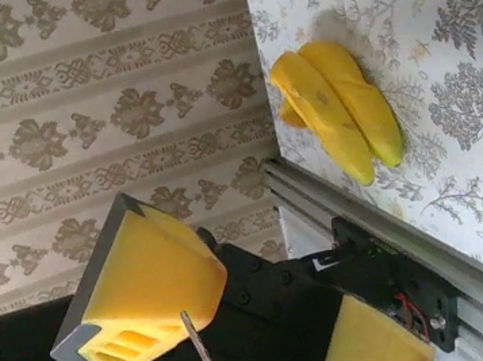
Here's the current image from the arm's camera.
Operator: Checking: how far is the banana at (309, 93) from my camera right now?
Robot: ~425 mm.
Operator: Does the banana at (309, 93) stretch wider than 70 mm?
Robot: No.
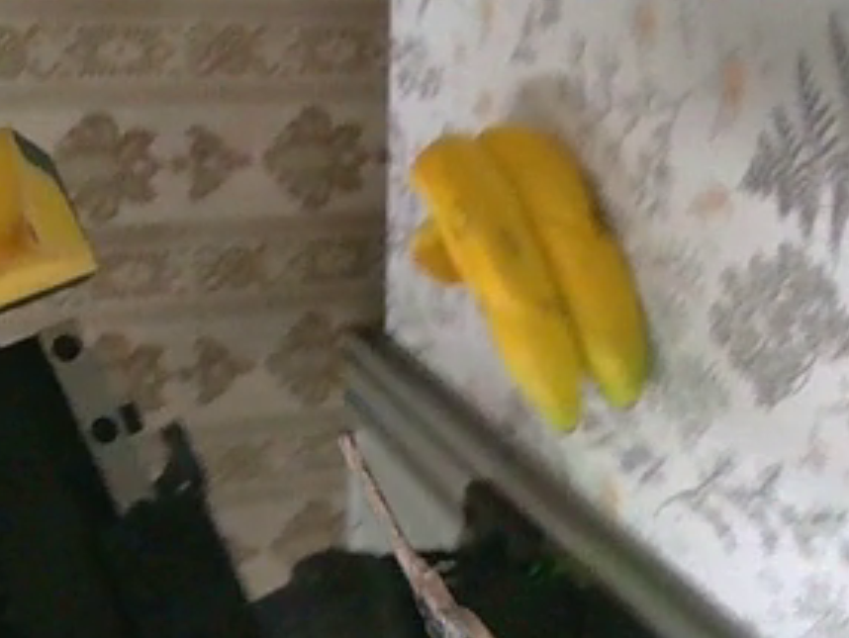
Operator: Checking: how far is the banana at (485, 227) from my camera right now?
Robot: ~463 mm.
